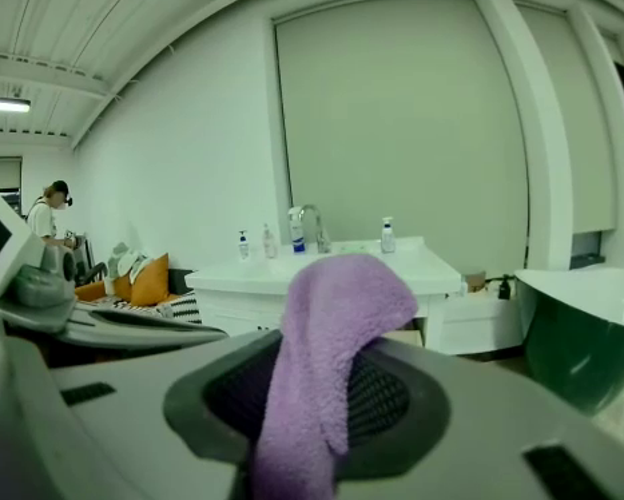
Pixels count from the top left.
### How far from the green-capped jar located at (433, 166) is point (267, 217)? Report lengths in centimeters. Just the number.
no green-capped jar in this image

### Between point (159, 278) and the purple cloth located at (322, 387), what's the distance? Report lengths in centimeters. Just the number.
177.8

